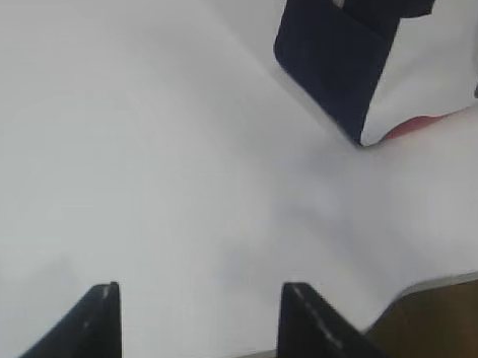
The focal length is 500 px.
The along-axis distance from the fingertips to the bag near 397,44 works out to 24.1 centimeters.
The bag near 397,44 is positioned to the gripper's right.
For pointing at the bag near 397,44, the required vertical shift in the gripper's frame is up.
